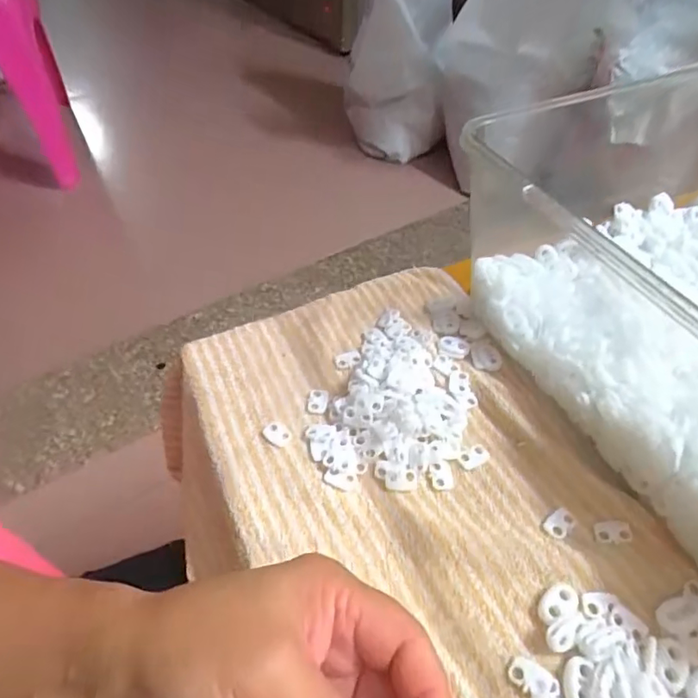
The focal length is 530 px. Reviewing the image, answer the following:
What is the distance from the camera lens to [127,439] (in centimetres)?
90.2

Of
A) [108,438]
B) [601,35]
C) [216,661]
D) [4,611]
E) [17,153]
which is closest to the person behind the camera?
[216,661]

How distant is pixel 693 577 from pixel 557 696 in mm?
98

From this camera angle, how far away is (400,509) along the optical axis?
30.0 centimetres

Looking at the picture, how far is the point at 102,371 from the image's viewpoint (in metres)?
1.04

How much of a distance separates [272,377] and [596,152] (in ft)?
4.02

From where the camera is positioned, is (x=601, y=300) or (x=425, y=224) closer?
(x=601, y=300)

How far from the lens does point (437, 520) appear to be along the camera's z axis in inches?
11.58

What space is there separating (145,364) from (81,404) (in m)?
0.14

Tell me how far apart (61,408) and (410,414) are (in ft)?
2.80

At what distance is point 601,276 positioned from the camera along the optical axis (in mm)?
378

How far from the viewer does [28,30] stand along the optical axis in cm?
133.4

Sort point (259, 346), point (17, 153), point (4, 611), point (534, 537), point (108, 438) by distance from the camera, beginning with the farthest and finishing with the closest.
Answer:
1. point (17, 153)
2. point (108, 438)
3. point (259, 346)
4. point (534, 537)
5. point (4, 611)

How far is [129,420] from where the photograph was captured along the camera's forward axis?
0.94 metres

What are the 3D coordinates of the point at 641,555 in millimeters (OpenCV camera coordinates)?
(155, 109, 280)

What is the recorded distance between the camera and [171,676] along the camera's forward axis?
0.546 feet

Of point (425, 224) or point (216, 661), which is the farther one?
point (425, 224)

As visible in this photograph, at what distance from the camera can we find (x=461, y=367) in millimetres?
364

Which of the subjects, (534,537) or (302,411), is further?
(302,411)

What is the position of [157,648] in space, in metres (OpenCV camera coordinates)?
(-0.063, 0.099, 0.174)

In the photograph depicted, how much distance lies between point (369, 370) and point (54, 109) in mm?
1448

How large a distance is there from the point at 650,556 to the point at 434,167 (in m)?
1.85

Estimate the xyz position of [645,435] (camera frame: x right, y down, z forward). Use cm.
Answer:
(15.2, 4.4, 27.1)
